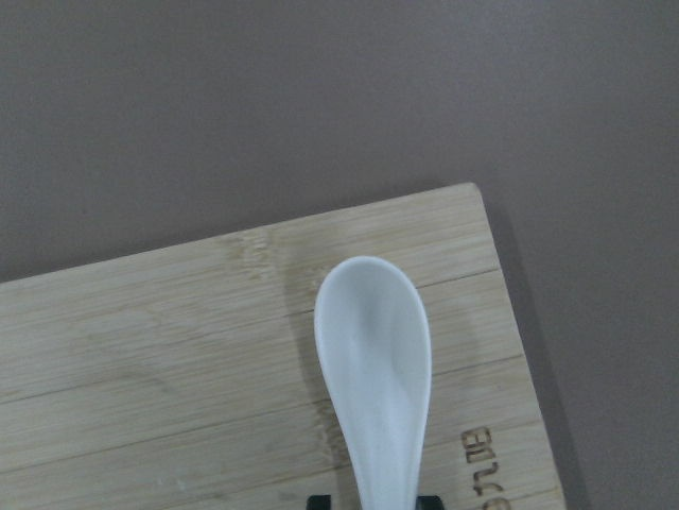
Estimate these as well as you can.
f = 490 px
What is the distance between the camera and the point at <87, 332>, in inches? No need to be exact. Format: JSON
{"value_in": 7}

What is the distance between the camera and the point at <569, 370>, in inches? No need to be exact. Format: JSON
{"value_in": 7}

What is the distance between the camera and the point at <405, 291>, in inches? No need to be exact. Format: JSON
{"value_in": 7}

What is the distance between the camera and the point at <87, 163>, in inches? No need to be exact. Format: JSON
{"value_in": 8}

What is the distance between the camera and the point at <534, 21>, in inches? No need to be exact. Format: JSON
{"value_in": 8}

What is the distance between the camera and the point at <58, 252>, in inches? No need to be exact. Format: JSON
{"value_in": 8}

